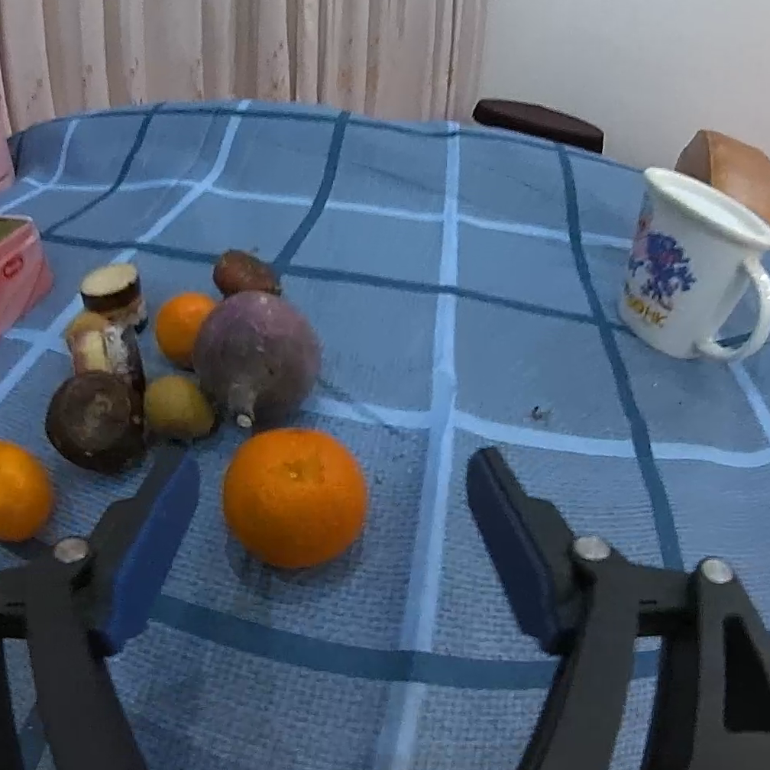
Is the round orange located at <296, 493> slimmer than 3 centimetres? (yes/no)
No

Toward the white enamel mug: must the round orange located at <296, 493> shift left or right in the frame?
right

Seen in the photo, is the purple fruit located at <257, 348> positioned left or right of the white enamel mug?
left

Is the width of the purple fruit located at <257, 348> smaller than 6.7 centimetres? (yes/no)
Yes

